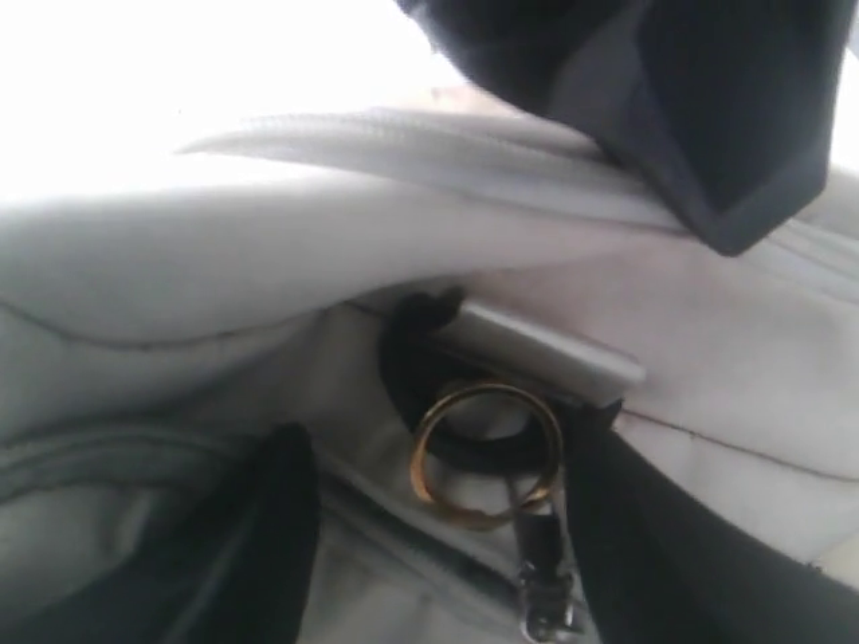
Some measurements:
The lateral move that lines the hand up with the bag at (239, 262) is 2.7 cm to the left.
